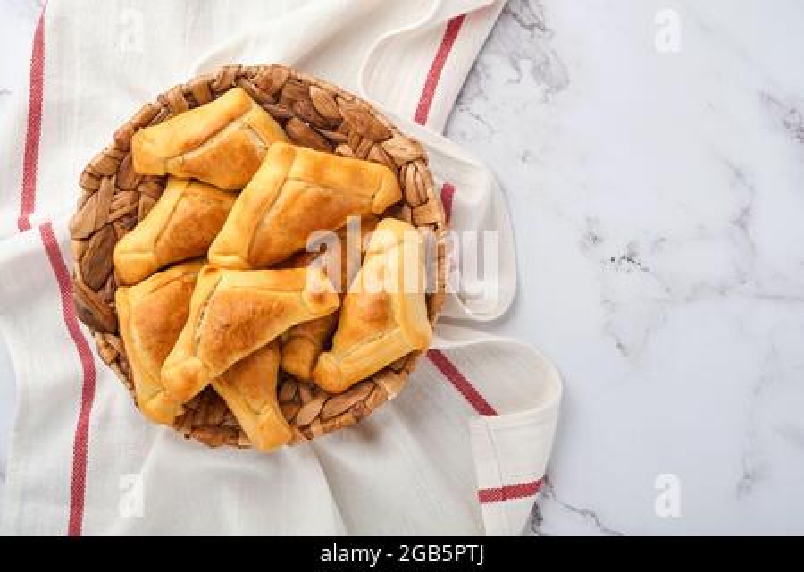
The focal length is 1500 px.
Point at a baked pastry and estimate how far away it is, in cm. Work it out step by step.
Location: (299, 204)
Endpoints: (209, 247), (383, 165)
Apparent span = sqrt((383 - 209)^2 + (247 - 165)^2) = 192 px
Physical span: about 14.6 cm
Depth = focal length * physical span / apparent span = 1500 * 14.6 / 192 = 114.1 cm
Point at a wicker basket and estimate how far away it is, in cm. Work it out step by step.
Location: (302, 127)
Endpoints: (109, 363), (377, 113)
Apparent span = sqrt((377 - 109)^2 + (363 - 113)^2) = 367 px
Physical span: about 28.9 cm
Depth = focal length * physical span / apparent span = 1500 * 28.9 / 367 = 118.1 cm
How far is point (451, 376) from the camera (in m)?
1.257
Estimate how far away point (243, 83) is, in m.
1.174
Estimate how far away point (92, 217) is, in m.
1.179
